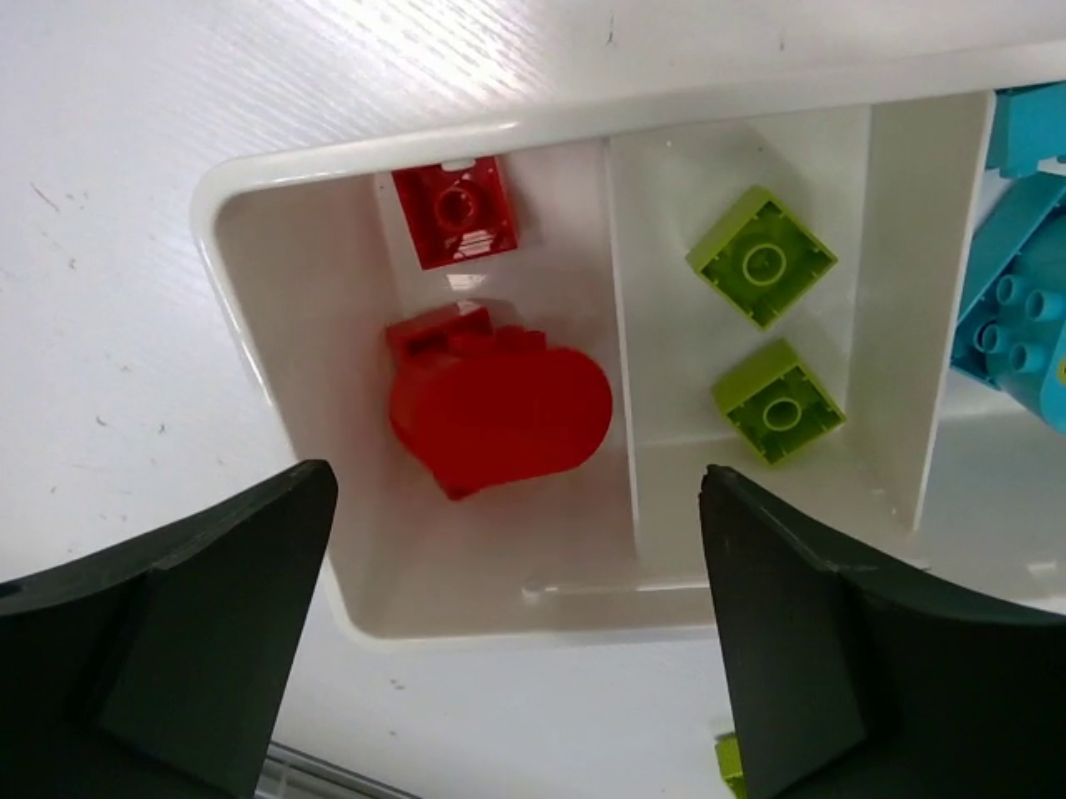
### Is the width of the lime green brick at column 760, row 257 under 62 mm?
Options: Yes | No
Yes

### Should the lime green brick at column 760, row 257 go down or up in the frame in order to reach the wide white plastic divided tray at column 590, row 550?
Options: up | down
down

### Compared with the lime green brick at column 760, row 257, which side is the wide white plastic divided tray at column 590, row 550 on in the image, left or right?
Options: right | left
left

